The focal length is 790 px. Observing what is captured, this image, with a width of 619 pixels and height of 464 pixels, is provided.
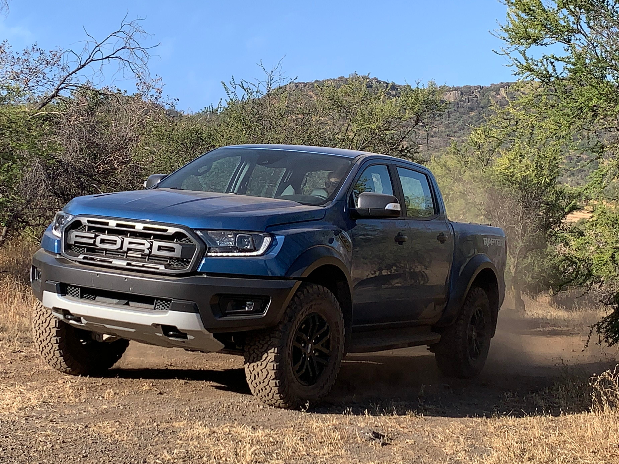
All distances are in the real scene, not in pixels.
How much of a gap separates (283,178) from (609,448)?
3.21 m

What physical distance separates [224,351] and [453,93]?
77.4m

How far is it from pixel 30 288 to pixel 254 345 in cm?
730

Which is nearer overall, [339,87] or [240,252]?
[240,252]

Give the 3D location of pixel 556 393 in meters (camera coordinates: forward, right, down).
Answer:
(7.75, 2.42, 1.58)

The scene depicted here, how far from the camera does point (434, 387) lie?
792 cm

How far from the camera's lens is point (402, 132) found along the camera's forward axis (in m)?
23.2

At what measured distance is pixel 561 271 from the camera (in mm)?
13684

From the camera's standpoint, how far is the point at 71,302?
548cm

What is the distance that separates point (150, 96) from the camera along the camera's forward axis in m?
17.8

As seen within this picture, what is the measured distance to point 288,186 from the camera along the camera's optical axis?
6563mm

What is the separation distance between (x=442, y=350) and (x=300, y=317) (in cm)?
307

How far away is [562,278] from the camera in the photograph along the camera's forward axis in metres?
14.7

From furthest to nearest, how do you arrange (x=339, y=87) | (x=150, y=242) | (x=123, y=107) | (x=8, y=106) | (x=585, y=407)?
(x=339, y=87) > (x=123, y=107) > (x=8, y=106) > (x=585, y=407) > (x=150, y=242)

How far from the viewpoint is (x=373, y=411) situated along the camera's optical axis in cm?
608

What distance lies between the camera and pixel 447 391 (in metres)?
7.77

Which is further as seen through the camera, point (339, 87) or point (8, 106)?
point (339, 87)

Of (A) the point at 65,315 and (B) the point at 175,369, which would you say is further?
(B) the point at 175,369

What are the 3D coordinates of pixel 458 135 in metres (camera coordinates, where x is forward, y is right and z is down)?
(58.75, 11.09, -7.17)

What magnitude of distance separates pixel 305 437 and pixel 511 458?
126 cm

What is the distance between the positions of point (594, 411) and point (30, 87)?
11324 mm

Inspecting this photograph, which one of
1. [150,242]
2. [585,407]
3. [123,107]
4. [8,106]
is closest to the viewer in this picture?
[150,242]

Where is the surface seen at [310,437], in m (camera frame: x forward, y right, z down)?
(5.01, 0.01, 1.30)
